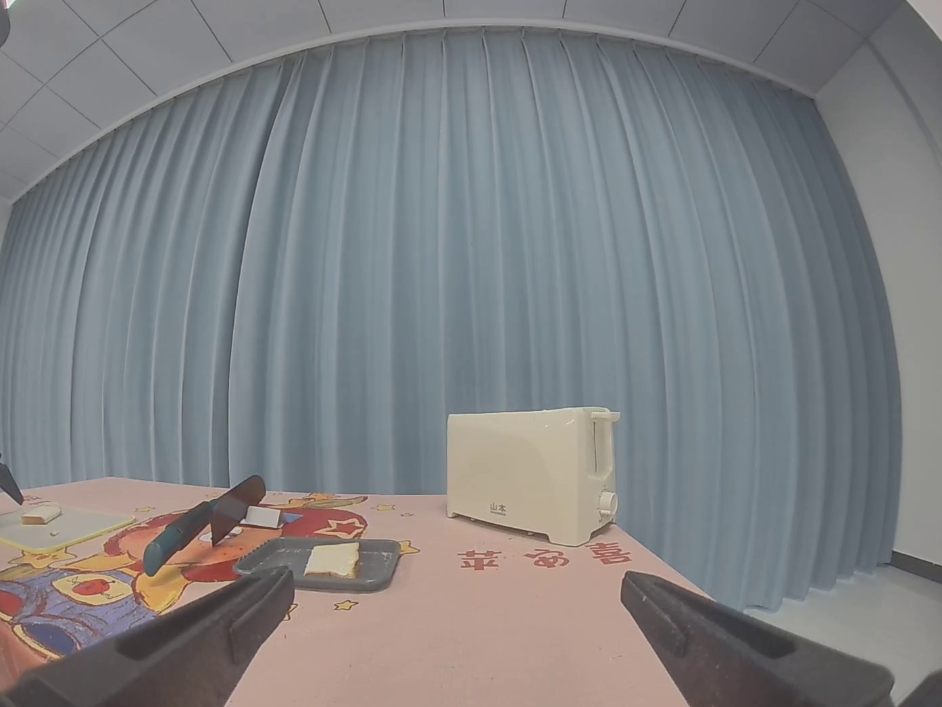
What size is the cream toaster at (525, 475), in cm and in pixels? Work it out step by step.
Physical size ≈ 23.8 cm
Endpoints: (446, 474), (615, 477)
Apparent size = √((615 - 446)² + (477 - 474)²) = 169 px
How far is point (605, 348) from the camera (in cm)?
118.0
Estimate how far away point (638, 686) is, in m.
0.151
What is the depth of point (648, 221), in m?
1.182
